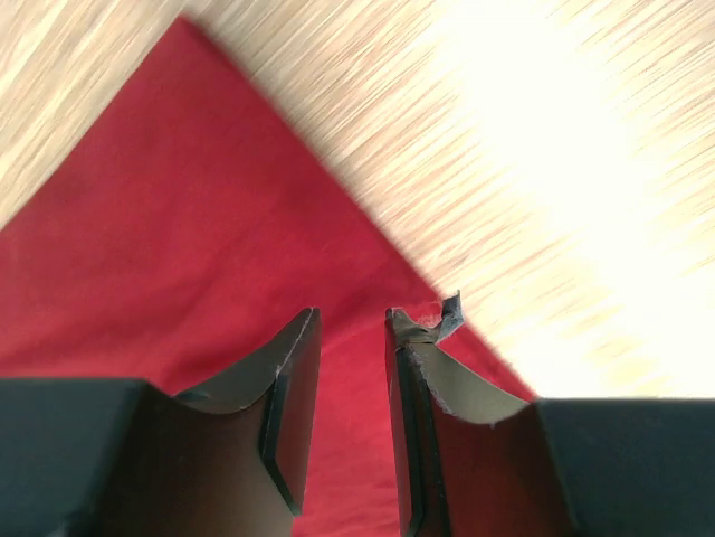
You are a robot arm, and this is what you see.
Looking through the camera, pixel (636, 340) is about 0.226 metres away.
Depth comparison of pixel (434, 308) and pixel (123, 496): the farther is pixel (434, 308).
The estimated depth of pixel (47, 289) from the camera is 0.221 metres.
Relative to the camera, pixel (600, 115) sits at a depth of 0.172 metres.
